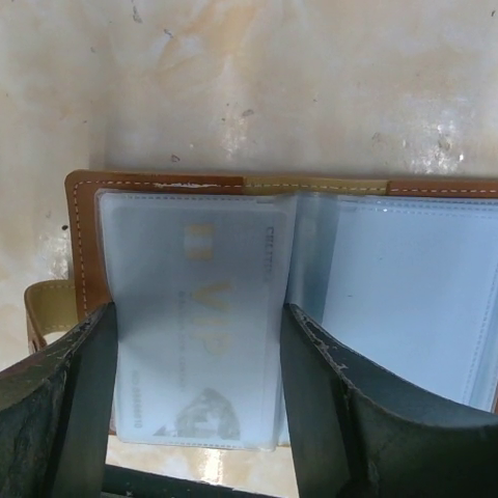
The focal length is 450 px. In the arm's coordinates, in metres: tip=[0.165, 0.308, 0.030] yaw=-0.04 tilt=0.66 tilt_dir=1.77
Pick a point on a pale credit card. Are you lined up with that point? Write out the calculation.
Pale credit card: pixel (196, 248)
Spot straight below the gripper: (202, 314)
Error right in the image ≈ -0.001 m
Error up in the image ≈ 0.023 m
Image right, in the arm's axes = (cos(yaw), sin(yaw)) = (cos(-0.04), sin(-0.04)) = (0.999, -0.040)
Image up, in the arm's axes = (-sin(yaw), cos(yaw)) = (0.040, 0.999)
Move = error right × image right + error up × image up = -0.001 × (0.999, -0.040) + 0.023 × (0.040, 0.999) = (0.000, 0.023) m
Goal = tip + move = (0.165, 0.308) + (0.000, 0.023) = (0.165, 0.331) m
Distance to move = √(0.000² + 0.023²) = 0.023 m
Lined up (within 0.02 m)? 0.023 ≥ 0.02, so no
